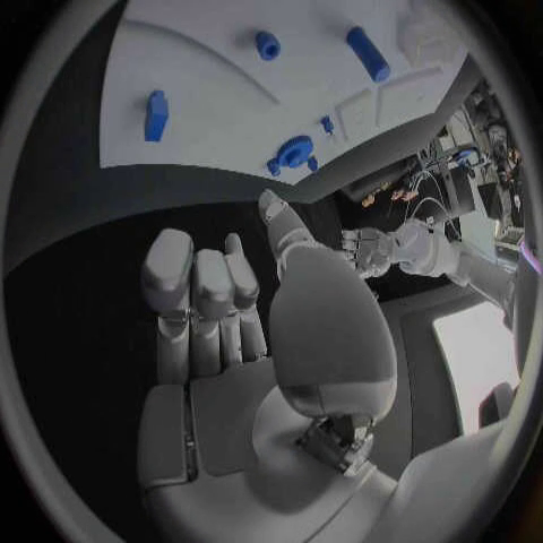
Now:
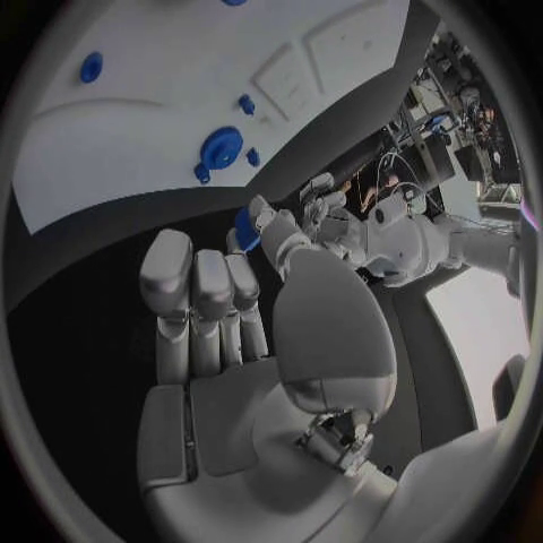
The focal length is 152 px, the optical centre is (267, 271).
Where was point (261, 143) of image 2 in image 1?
[322, 153]
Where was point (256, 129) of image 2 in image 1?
[323, 142]
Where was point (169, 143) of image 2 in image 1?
[262, 134]
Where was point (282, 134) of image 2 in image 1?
[337, 149]
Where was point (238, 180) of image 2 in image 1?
[291, 179]
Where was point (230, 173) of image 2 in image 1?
[288, 172]
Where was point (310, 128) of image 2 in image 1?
[358, 148]
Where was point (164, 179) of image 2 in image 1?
[242, 163]
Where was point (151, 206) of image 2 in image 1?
[219, 183]
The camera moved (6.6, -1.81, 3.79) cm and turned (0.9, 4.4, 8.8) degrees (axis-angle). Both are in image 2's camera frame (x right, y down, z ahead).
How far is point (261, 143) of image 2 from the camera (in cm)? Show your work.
Same point in image 1: (322, 153)
Lens distortion: too large to triangulate
Depth by eye ≈ 22.4 cm
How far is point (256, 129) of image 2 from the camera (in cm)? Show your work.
Same point in image 1: (323, 142)
Lens distortion: too large to triangulate
Depth by eye ≈ 18.5 cm
